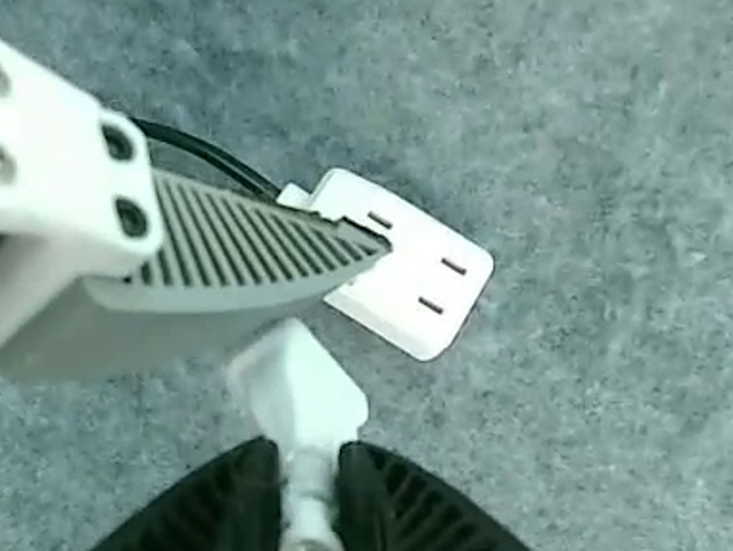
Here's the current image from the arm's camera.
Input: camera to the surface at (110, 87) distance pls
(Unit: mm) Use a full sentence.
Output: In camera coordinates, the surface at (110, 87) has a depth of 236 millimeters.
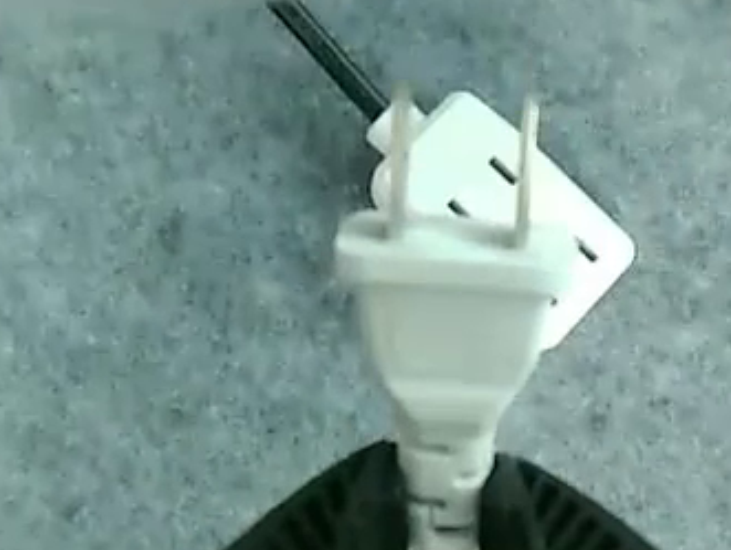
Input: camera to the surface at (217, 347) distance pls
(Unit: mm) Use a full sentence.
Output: In camera coordinates, the surface at (217, 347) has a depth of 208 millimeters.
